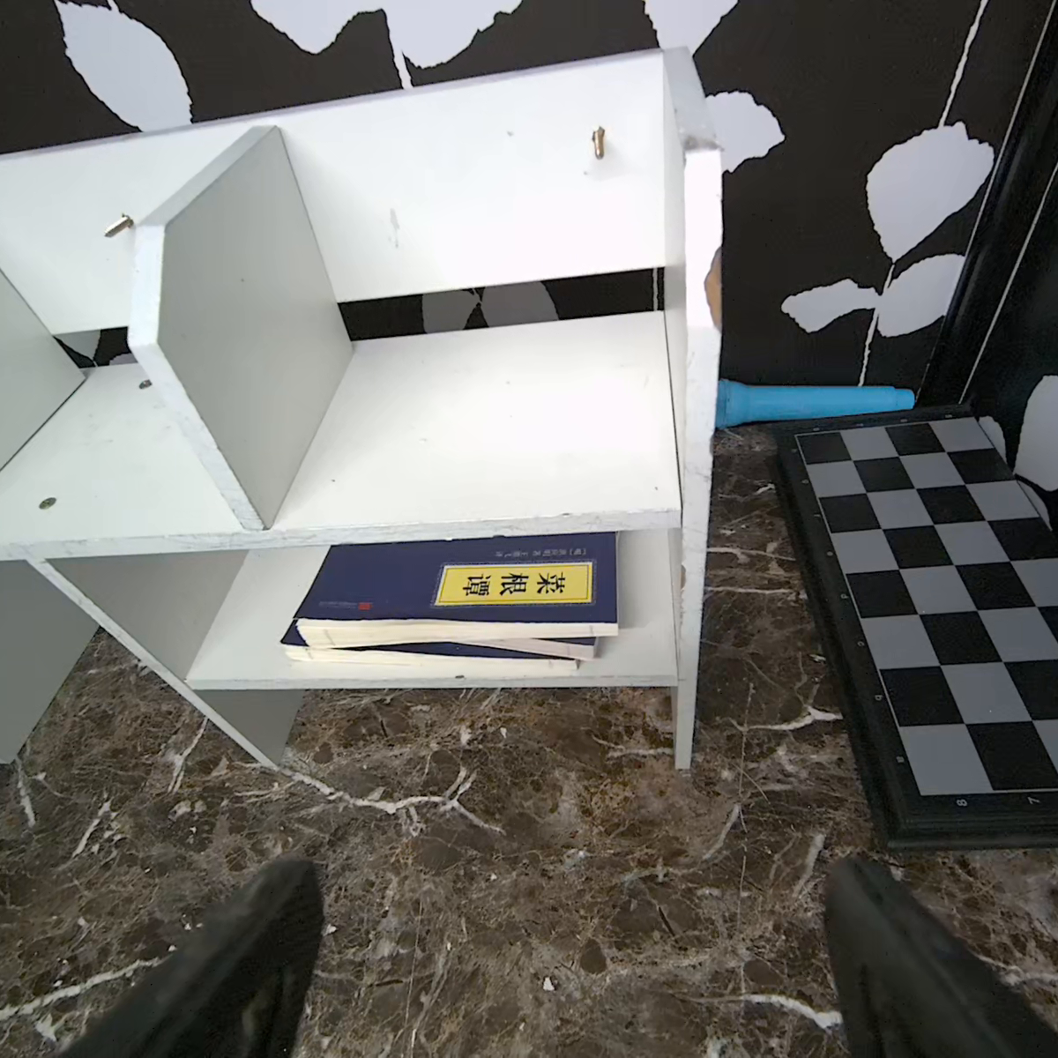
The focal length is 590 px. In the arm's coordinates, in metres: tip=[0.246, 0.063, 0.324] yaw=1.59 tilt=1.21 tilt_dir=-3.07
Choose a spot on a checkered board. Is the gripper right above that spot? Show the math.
Checkered board: pixel (1015, 733)
Going straight down, the gripper lands: below the image
Error right in the image ≈ 0.241 m
Error up in the image ≈ 0.144 m
Image right, in the arm's axes = (cos(yaw), sin(yaw)) = (cos(1.59), sin(1.59)) = (-0.019, 1.000)
Image up, in the arm's axes = (-sin(yaw), cos(yaw)) = (-1.000, -0.019)
Move = error right × image right + error up × image up = 0.241 × (-0.019, 1.000) + 0.144 × (-1.000, -0.019) = (-0.149, 0.238) m
Goal = tip + move = (0.246, 0.063) + (-0.149, 0.238) = (0.097, 0.301) m
Length of the move = √((-0.149)² + 0.238²) = 0.281 m
Lined up (within 0.02 m)? 0.281 ≥ 0.02, so no
